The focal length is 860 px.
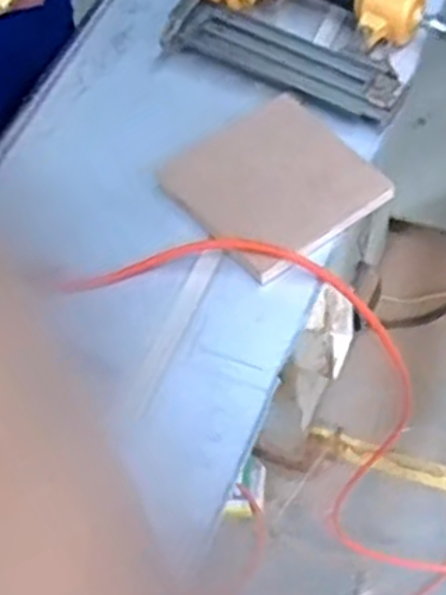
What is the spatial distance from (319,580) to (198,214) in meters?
0.855

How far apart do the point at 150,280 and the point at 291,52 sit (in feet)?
0.965

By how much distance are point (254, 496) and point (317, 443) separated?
0.210 m

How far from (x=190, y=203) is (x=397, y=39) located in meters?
0.299

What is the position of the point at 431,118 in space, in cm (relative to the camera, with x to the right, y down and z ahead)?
(39.0, -33.0, 163.7)

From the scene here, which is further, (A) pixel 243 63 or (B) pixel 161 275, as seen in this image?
(A) pixel 243 63

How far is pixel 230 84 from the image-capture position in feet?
3.182

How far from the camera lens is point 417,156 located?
174.0 cm

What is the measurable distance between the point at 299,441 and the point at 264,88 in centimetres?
78.5

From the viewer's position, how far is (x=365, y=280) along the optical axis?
1665 mm

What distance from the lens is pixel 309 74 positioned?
3.025ft

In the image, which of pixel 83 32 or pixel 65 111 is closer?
pixel 65 111

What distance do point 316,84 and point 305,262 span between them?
22.1cm

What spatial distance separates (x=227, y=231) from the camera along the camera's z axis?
0.857 meters

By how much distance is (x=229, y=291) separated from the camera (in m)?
0.801

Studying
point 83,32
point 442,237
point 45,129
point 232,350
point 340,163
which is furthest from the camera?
point 442,237

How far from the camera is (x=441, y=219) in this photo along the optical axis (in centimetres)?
185.1

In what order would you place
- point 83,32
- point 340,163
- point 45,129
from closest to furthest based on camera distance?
point 340,163 → point 45,129 → point 83,32

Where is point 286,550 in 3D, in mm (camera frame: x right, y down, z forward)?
(113, 454, 1491)

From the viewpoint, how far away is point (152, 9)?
104.2 centimetres

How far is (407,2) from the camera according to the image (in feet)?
3.100

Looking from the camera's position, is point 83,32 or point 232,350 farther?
point 83,32

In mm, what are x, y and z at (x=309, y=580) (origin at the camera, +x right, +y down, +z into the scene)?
(151, 501, 1462)
